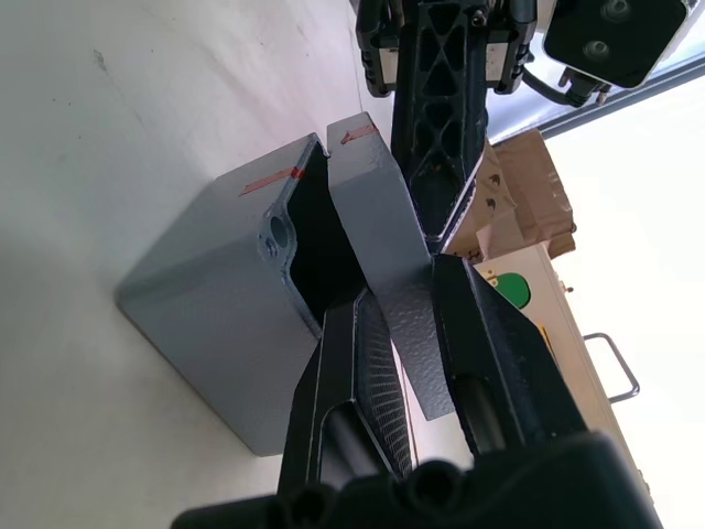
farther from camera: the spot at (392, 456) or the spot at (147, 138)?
the spot at (147, 138)
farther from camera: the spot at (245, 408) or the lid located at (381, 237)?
the spot at (245, 408)
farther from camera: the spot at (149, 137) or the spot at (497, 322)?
the spot at (149, 137)
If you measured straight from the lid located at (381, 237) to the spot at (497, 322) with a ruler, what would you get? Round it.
3 centimeters
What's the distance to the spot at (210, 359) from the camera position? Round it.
10 centimeters
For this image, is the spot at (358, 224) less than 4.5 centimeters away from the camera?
no
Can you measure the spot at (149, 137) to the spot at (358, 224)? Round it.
7 centimeters
